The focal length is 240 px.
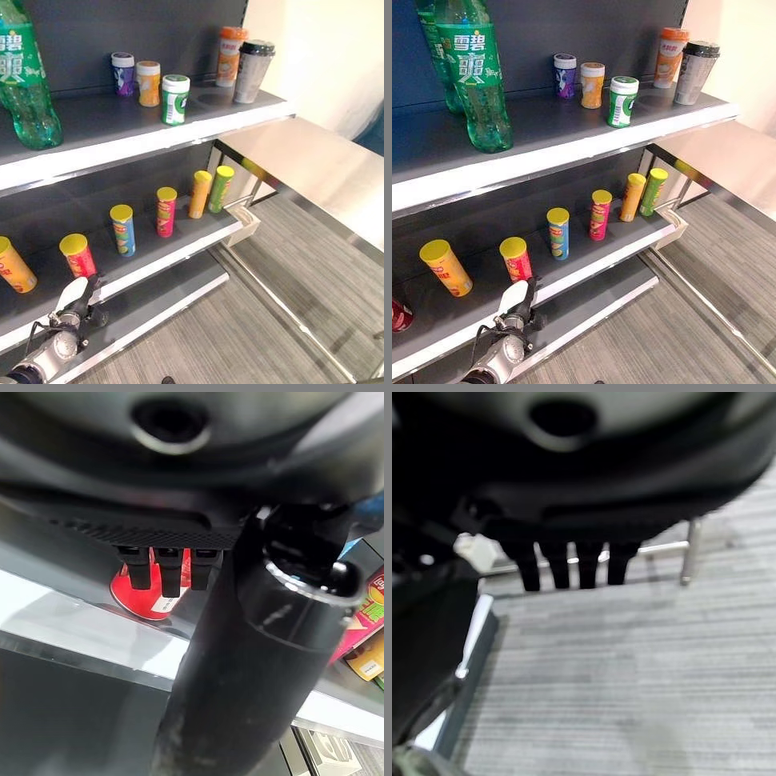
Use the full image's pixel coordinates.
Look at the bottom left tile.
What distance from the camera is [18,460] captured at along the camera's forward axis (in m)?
0.046

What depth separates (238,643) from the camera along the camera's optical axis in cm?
5.9

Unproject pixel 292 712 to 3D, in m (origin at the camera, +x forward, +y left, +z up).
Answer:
(0.065, -0.028, -0.036)

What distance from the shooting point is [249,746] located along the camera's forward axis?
6.8cm

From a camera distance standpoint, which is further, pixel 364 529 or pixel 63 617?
pixel 63 617

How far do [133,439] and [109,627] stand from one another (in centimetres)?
14.2

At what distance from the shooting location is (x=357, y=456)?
0.043 metres

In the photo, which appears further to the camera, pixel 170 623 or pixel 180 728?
pixel 170 623

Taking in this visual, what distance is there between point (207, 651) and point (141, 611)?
14.1 centimetres

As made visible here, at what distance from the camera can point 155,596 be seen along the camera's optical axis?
0.194m

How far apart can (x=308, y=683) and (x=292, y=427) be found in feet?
0.190

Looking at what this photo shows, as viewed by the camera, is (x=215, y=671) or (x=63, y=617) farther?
(x=63, y=617)

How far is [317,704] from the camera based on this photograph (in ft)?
0.861

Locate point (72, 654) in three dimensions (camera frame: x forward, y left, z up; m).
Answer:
(0.150, 0.074, -0.044)

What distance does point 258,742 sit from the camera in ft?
0.222

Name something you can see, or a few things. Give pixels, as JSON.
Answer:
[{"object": "red can", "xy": [146, 600]}]

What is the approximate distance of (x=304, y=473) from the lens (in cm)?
4.6
